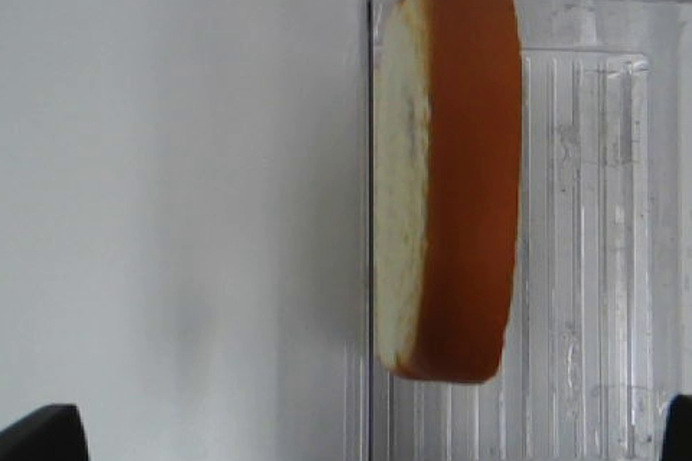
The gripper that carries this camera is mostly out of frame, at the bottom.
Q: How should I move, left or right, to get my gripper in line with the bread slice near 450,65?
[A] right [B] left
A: [A] right
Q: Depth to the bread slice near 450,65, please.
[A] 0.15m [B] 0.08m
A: [A] 0.15m
